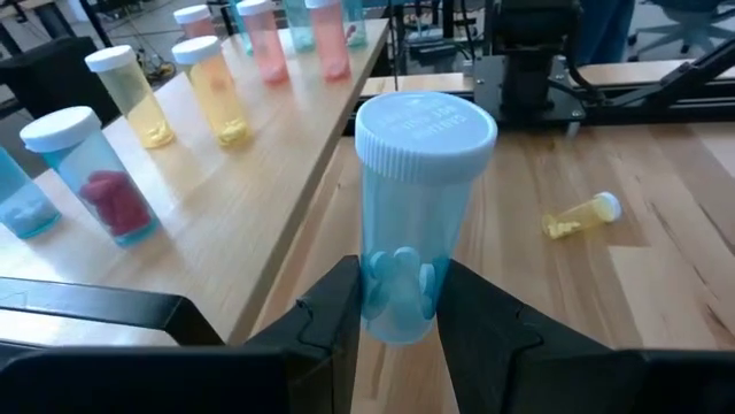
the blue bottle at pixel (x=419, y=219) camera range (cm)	8
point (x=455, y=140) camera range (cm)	7
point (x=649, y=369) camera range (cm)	4
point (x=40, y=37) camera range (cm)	296
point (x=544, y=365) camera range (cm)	5
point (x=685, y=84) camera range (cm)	40
